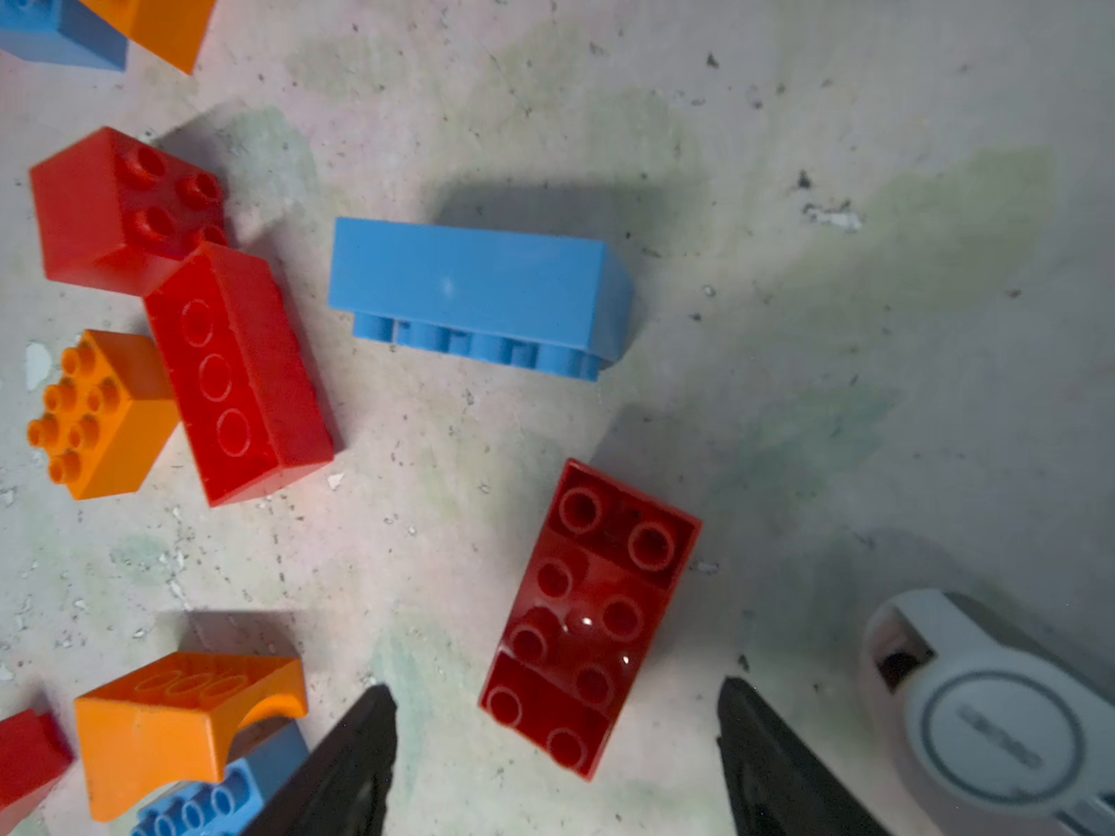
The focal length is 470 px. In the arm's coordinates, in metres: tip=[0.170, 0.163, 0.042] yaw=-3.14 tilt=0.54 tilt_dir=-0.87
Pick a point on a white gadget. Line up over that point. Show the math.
White gadget: pixel (999, 723)
Going straight down, the gripper lands at: (569, 666)
Offset right in the image ≈ 0.075 m
Offset up in the image ≈ 0.008 m (measured in the arm's xy plane; from this camera angle, the point appears below the landing spot)
Image right, in the arm's axes = (cos(yaw), sin(yaw)) = (cos(-3.14), sin(-3.14)) = (-1.000, -0.002)
Image up, in the arm's axes = (-sin(yaw), cos(yaw)) = (0.002, -1.000)
Move = offset right × image right + offset up × image up = 0.075 × (-1.000, -0.002) + 0.008 × (0.002, -1.000) = (-0.075, -0.008) m
Goal = tip + move = (0.170, 0.163) + (-0.075, -0.008) = (0.095, 0.155) m
Length of the move = √((-0.075)² + (-0.008)²) = 0.075 m
Lined up before the move (within 0.02 m)? 0.075 ≥ 0.02, so no
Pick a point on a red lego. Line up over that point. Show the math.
Red lego: pixel (586, 622)
Going straight down, the gripper lands at: (569, 666)
Offset right in the image ≈ 0.004 m
Offset up in the image ≈ 0.010 m
Image right, in the arm's axes = (cos(yaw), sin(yaw)) = (cos(-3.14), sin(-3.14)) = (-1.000, -0.002)
Image up, in the arm's axes = (-sin(yaw), cos(yaw)) = (0.002, -1.000)
Move = offset right × image right + offset up × image up = 0.004 × (-1.000, -0.002) + 0.010 × (0.002, -1.000) = (-0.004, -0.010) m
Goal = tip + move = (0.170, 0.163) + (-0.004, -0.010) = (0.166, 0.153) m
Length of the move = √((-0.004)² + (-0.010)²) = 0.011 m
Lined up before the move (within 0.02 m)? 0.011 < 0.02, so yes
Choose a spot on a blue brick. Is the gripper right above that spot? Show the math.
Blue brick: pixel (478, 297)
Going straight down, the gripper lands at: (569, 666)
Offset right in the image ≈ -0.016 m
Offset up in the image ≈ 0.077 m
Image right, in the arm's axes = (cos(yaw), sin(yaw)) = (cos(-3.14), sin(-3.14)) = (-1.000, -0.002)
Image up, in the arm's axes = (-sin(yaw), cos(yaw)) = (0.002, -1.000)
Move = offset right × image right + offset up × image up = -0.016 × (-1.000, -0.002) + 0.077 × (0.002, -1.000) = (0.016, -0.077) m
Goal = tip + move = (0.170, 0.163) + (0.016, -0.077) = (0.186, 0.086) m
Length of the move = √(0.016² + (-0.077)²) = 0.079 m
Lined up (within 0.02 m)? 0.079 ≥ 0.02, so no
